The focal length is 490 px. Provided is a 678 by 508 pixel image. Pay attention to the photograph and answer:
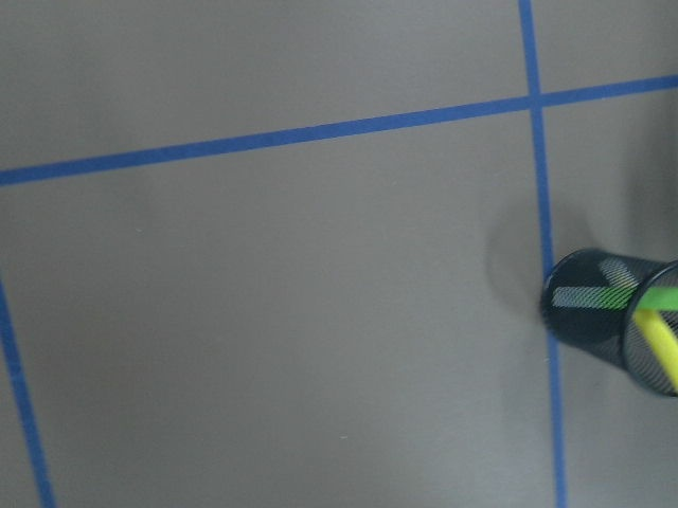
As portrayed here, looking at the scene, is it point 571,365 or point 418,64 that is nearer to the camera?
point 418,64

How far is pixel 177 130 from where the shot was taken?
0.336m

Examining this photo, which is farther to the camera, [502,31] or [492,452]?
[492,452]

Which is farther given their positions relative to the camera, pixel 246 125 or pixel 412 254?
pixel 412 254

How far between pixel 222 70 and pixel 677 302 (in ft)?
1.128

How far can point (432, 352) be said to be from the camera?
388 mm

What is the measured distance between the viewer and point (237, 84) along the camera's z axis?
1.111 ft

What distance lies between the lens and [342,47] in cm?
34.6

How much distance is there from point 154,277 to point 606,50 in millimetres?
381

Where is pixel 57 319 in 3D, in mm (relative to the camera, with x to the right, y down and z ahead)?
(-195, 44, 341)

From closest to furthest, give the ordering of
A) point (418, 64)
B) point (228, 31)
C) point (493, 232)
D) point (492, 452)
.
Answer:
point (228, 31) → point (418, 64) → point (493, 232) → point (492, 452)

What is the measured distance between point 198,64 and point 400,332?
243mm

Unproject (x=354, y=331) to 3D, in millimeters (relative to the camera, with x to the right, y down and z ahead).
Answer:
(12, 58, 375)

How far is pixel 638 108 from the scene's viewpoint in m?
0.388

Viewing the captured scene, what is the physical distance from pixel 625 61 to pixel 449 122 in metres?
0.151

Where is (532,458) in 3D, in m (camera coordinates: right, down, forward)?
(0.163, 0.172, 0.416)

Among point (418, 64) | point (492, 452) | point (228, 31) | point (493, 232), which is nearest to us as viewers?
point (228, 31)

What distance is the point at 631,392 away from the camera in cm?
42.3

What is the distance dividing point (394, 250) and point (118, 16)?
247 mm

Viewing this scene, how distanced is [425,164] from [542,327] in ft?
0.544

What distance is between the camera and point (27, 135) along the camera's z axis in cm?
32.2

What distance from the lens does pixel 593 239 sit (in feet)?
1.305

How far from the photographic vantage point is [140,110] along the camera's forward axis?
1.086ft
